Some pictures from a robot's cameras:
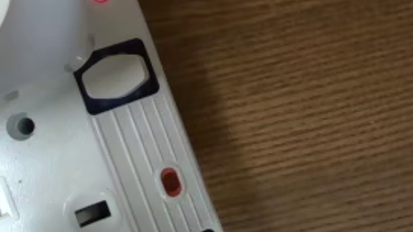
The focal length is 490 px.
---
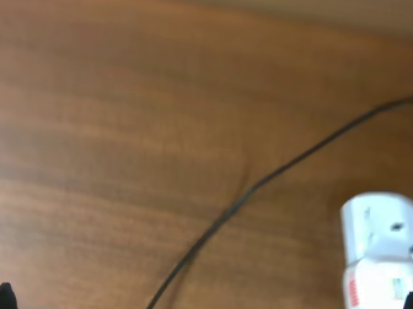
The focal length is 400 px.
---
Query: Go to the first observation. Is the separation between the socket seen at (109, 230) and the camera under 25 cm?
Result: Yes
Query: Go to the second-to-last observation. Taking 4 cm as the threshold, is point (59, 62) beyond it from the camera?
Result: Yes
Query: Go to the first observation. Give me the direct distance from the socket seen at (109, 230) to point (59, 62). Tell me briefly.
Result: 4.7 cm
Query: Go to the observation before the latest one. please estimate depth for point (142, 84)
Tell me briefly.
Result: Roughly 12.5 cm from the viewpoint.
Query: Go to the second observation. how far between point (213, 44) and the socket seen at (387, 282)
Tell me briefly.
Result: 27.3 cm
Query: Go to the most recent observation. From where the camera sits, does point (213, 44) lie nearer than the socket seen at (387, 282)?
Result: No
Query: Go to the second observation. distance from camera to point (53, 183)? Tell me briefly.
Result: That's 34.0 cm.
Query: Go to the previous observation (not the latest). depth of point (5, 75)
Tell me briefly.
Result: The depth is 9.1 cm.
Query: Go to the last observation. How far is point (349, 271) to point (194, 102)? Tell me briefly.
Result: They're about 20.1 cm apart.
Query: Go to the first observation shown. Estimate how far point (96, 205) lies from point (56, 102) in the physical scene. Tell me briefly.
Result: ~2.8 cm
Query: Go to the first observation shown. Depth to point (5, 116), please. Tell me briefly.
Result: Maybe 11.8 cm.
